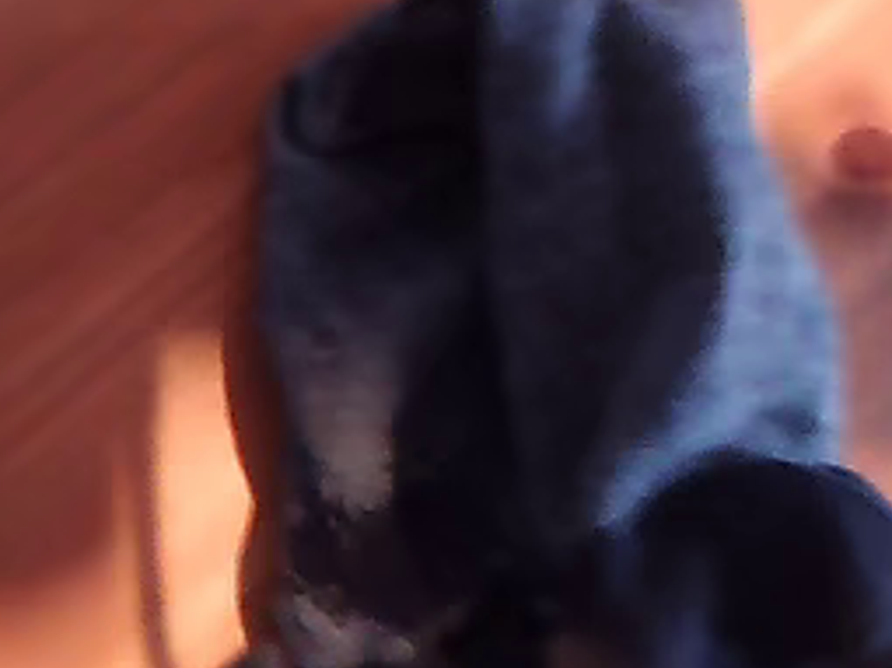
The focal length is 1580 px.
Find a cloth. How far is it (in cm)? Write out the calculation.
Pixel: (550, 327)
Opposite edges: (289, 480), (817, 274)
Apparent size = √((817 − 289)² + (480 − 274)²) = 567 px
Physical size ≈ 8.8 cm
Depth = focal length × physical size / apparent size = 1580 × 8.8 / 567 = 24.5 cm
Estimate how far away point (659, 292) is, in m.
0.228
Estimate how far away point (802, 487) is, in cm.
23.5
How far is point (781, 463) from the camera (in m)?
0.239
